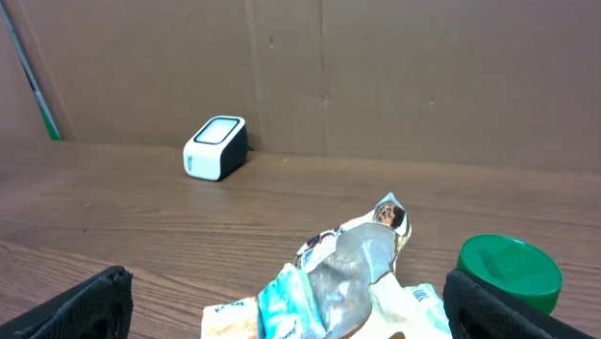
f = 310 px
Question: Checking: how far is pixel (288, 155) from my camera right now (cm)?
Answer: Approx. 67.3 cm

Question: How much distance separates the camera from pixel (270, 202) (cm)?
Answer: Approx. 49.6 cm

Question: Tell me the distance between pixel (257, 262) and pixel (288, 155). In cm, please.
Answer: Approx. 33.2 cm

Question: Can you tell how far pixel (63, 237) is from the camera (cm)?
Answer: Approx. 44.3 cm

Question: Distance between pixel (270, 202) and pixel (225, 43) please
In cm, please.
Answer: Approx. 34.9 cm

